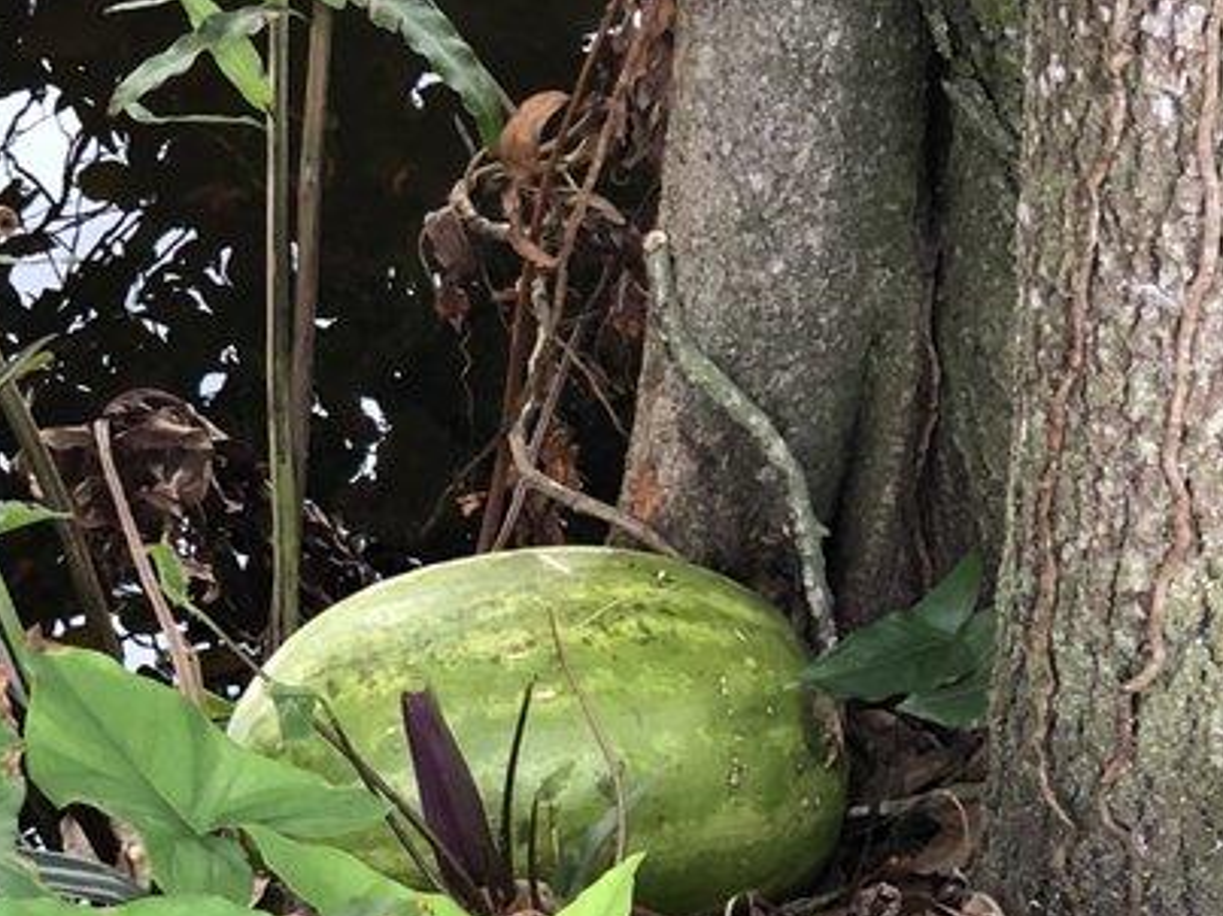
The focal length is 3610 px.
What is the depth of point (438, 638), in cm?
228.3
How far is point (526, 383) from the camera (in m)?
2.59
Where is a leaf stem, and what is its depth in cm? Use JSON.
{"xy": [280, 350], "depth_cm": 248.3}
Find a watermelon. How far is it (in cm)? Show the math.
Pixel: (638, 687)
Edges: (286, 644), (839, 777)
Span in the image = √((839 − 286)² + (777 − 644)²) = 569 px
True span ≈ 35.7 cm
Distance from the camera = focal length × true span ÷ span in the image = 3610 × 35.7 ÷ 569 = 226.5 cm
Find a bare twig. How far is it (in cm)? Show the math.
Pixel: (751, 426)
Edges: (644, 238), (836, 641)
Span in the image = √((836 − 644)² + (641 − 238)²) = 446 px
True span ≈ 29.4 cm
Distance from the camera = focal length × true span ÷ span in the image = 3610 × 29.4 ÷ 446 = 238.0 cm
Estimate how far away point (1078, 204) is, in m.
1.93
